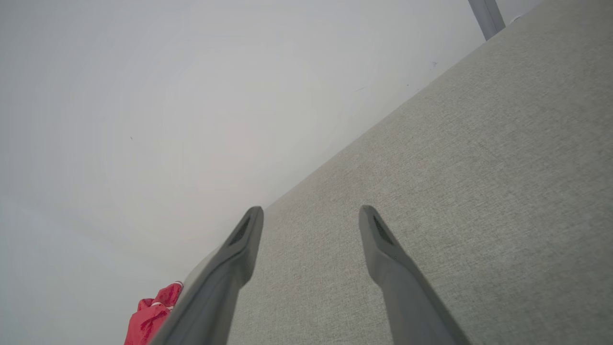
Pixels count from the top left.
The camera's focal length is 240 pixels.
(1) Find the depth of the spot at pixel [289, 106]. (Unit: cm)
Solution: Close to 56.5cm.
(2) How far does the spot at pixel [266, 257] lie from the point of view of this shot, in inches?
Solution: 14.4in.
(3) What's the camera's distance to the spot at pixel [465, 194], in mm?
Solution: Roughly 201mm from the viewpoint.
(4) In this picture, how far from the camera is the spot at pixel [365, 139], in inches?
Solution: It's 15.7in away.
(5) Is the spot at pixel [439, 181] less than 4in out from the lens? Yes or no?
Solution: no
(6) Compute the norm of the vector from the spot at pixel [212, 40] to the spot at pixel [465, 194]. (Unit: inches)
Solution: I'd say 20.5in.
